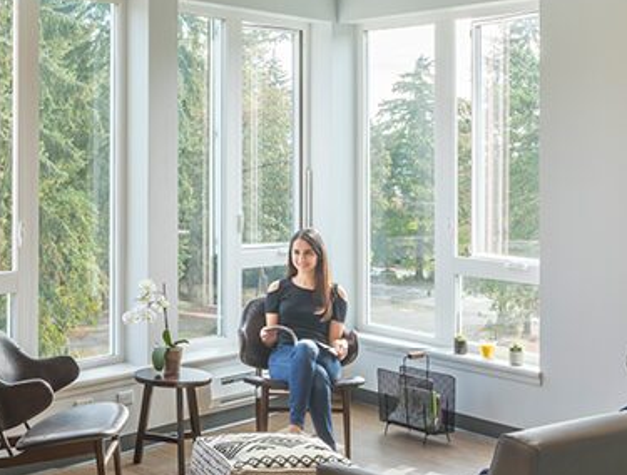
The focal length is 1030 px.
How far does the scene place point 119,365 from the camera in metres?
5.40

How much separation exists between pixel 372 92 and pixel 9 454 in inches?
133

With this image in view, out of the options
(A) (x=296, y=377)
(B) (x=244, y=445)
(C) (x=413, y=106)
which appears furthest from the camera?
(C) (x=413, y=106)

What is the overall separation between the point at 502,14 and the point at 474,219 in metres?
1.14

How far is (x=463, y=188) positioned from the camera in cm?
596

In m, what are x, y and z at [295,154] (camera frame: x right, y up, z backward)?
(-0.12, 0.52, -6.49)

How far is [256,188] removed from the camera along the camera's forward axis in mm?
6224

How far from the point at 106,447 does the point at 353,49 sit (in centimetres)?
316

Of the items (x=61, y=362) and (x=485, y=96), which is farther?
(x=485, y=96)

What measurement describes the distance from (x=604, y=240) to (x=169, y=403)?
239cm

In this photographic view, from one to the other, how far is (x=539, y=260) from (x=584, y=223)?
1.25ft

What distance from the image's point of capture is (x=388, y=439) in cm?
566

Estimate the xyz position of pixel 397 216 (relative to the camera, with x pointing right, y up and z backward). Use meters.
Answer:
(0.51, 0.13, -6.37)

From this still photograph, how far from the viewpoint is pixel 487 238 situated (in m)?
5.89

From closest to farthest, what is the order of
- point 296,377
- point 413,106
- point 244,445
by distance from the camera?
point 244,445
point 296,377
point 413,106

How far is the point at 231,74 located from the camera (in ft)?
19.7

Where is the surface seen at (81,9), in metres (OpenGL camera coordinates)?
(-1.17, 1.15, -5.23)

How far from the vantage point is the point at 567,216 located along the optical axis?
5326 millimetres

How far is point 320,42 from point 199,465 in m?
3.28

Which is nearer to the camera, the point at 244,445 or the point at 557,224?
the point at 244,445

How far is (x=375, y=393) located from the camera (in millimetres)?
6409

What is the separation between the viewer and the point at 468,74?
19.5ft

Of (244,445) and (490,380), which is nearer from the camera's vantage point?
(244,445)
